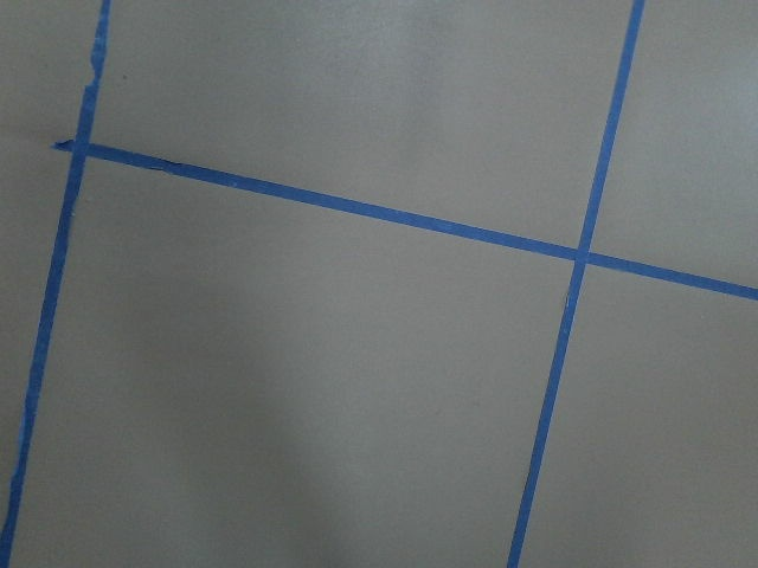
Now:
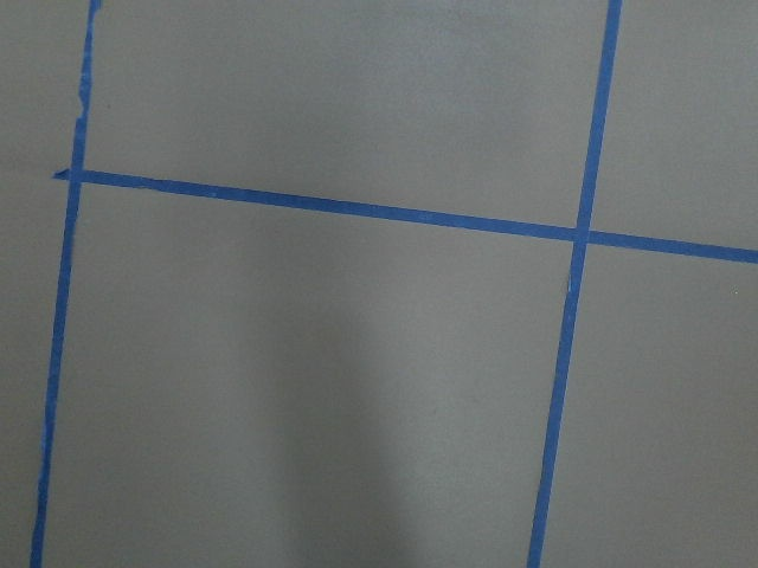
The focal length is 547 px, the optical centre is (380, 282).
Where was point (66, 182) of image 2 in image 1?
[69, 154]
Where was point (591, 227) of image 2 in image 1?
[591, 249]
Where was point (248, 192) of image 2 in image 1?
[270, 185]
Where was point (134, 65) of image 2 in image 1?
[156, 38]
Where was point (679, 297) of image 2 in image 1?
[657, 317]
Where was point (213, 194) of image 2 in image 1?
[233, 184]
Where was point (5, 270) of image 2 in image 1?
out of view
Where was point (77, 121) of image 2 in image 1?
[87, 89]
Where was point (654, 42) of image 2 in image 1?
[657, 86]
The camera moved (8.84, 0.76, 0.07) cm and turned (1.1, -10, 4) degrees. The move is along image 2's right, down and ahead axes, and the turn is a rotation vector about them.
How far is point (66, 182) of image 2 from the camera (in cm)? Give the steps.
Same point in image 1: (69, 154)
Lens distortion: small
With the camera's turn undone = (69, 154) rotated by (-1.1, 10, -4) degrees = (179, 192)
Parallax in x = 179 - 66 = 113 px
Pixels from centre = 179 - 380 = -201 px
Depth = (focal length * move right - pixels from centre * move ahead) / parallax = (547 * 8.84 - (-201) * 0.07) / 113 = (4835.48 - (-14.07)) / 113 = 4849.55 / 113 = 42.9 cm
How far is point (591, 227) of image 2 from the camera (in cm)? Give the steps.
Same point in image 1: (591, 249)
Lens distortion: small
With the camera's turn undone = (591, 249) rotated by (-1.1, 10, -4) degrees = (707, 238)
Parallax in x = 707 - 591 = 116 px
Pixels from centre = 707 - 380 = 327 px
Depth = (focal length * move right - pixels from centre * move ahead) / parallax = (547 * 8.84 - 327 * 0.07) / 116 = (4835.48 - 22.89) / 116 = 4812.59 / 116 = 41.5 cm
